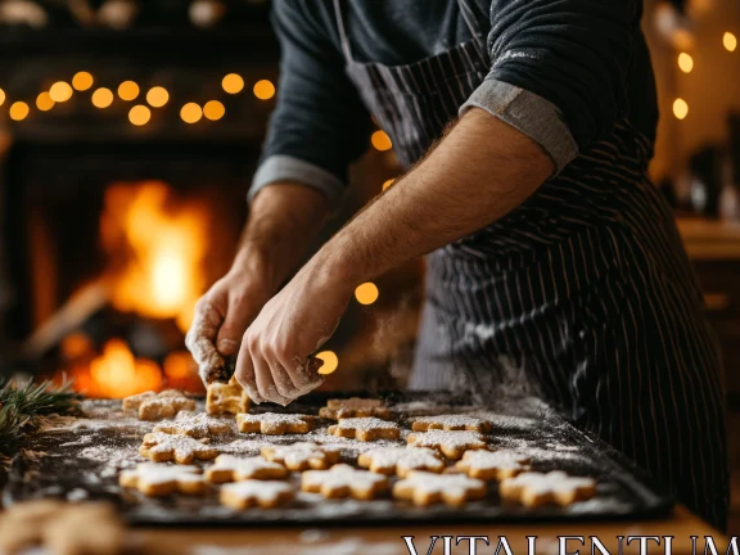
[request] Which of these is closer to the viewer: the surface at (508, 335) or the cookie seen at (546, 488)?
[reply] the cookie seen at (546, 488)
[request] What's the distance from my viewpoint to the surface at (496, 266)? Give it in centimetres.
[reply] 142 cm
[request] In this picture, how far from the camera is the surface at (632, 242)? Give it in centimetres.
[reply] 133 cm
[request] If you measured straight from the cookie seen at (546, 488) to the surface at (496, 266) with a ruler, what would you get? Give it in centimetres.
[reply] 47 cm
[request] 300 cm: is the surface at (586, 174) farther than that from the camera?
[reply] no
[request] Judging from the image, how far is the surface at (508, 335) from the surface at (632, 242)? Give it in centimetres.
[reply] 16 cm
